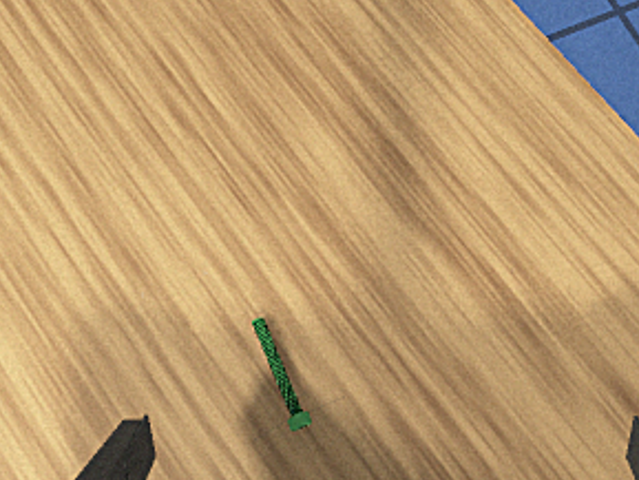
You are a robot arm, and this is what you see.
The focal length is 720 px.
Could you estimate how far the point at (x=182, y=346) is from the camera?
approx. 0.208 m

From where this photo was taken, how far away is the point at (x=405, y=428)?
approx. 0.198 m

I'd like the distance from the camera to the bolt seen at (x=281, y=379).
approx. 0.199 m

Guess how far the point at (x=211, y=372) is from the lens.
approx. 0.205 m

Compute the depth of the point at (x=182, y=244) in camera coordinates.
approx. 0.219 m

